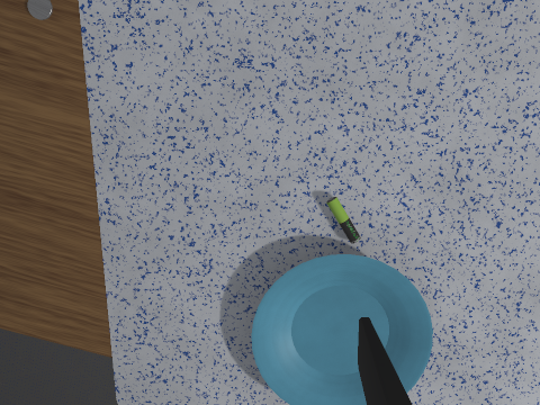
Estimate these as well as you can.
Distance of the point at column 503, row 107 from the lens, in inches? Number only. 12.4
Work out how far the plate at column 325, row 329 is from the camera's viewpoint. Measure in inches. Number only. 14.4
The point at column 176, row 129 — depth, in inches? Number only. 13.5
